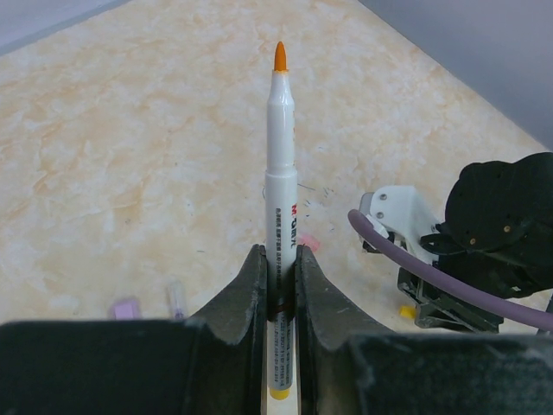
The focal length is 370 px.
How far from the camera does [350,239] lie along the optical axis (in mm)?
448

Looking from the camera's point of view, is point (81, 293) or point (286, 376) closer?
point (286, 376)

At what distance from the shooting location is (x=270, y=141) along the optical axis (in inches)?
4.23

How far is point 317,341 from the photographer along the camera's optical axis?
63mm

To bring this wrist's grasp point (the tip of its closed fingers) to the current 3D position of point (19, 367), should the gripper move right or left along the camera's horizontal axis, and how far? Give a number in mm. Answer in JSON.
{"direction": "left", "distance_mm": 25}

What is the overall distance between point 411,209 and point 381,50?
1.367ft

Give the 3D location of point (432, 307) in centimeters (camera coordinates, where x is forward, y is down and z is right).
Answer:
(34.6, 9.3, 14.6)

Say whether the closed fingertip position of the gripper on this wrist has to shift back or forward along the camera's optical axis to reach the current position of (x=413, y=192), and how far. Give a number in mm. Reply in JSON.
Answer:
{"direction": "forward", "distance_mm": 159}

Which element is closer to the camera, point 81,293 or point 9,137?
point 81,293

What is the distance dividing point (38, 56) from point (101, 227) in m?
0.247

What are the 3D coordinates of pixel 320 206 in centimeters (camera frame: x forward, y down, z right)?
(45.9, -0.2, 5.4)

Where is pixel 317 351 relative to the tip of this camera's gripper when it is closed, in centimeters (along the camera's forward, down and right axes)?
(-8.8, 0.4, 0.4)

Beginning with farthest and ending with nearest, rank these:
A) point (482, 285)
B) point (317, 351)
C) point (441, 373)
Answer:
point (482, 285)
point (317, 351)
point (441, 373)

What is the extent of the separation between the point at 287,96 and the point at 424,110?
0.539m

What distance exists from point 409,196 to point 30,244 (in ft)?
1.175

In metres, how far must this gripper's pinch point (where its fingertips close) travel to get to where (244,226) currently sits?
0.278

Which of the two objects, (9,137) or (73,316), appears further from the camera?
(9,137)

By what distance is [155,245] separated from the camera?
15.49 inches

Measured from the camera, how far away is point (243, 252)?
0.412m

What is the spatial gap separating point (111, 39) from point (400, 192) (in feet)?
1.414

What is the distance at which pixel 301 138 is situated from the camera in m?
0.498

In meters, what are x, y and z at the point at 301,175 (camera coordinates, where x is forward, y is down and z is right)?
(0.473, -0.041, 0.031)

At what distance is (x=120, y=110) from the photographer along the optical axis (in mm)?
455

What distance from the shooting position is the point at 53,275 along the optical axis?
36.0cm

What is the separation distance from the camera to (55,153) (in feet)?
1.354

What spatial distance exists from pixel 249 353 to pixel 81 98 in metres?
0.470

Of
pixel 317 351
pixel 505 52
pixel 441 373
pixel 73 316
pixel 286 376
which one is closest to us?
pixel 441 373
